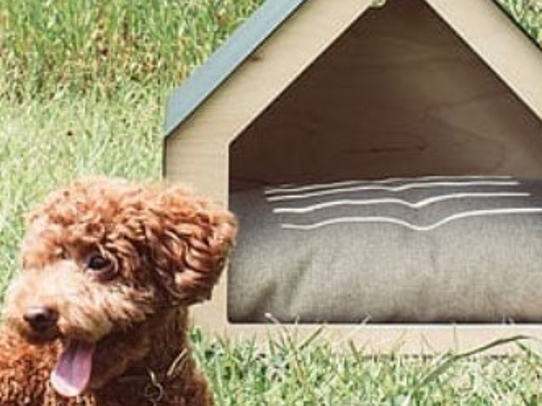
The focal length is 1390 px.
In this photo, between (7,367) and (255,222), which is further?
(255,222)

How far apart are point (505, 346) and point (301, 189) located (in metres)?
0.54

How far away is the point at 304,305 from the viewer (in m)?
2.33

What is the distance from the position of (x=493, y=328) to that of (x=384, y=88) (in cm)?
88

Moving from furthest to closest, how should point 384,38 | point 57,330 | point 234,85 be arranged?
point 384,38 → point 234,85 → point 57,330

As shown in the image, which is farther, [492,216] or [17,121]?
[17,121]

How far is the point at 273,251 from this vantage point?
7.79 ft

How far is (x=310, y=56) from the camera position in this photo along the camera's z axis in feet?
7.24

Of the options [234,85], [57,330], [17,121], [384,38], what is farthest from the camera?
[17,121]

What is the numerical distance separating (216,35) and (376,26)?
113 centimetres

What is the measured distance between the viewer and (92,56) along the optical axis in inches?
164

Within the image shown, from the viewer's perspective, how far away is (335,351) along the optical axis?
2.24 m

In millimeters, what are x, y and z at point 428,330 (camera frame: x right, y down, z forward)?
(261, 211, 2325)

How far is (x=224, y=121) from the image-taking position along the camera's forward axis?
219 cm

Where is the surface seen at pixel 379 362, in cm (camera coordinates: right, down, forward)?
(17, 26, 223)

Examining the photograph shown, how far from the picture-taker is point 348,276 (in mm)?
2349

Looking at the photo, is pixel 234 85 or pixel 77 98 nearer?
pixel 234 85

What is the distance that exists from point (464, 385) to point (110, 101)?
6.96ft

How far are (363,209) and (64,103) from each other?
172cm

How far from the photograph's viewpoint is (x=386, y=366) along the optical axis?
2.19 meters

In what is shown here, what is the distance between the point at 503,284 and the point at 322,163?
0.89 m

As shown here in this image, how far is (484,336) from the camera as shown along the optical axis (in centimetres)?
232

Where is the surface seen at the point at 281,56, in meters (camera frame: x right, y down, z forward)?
(0.02, -0.23, 2.20)
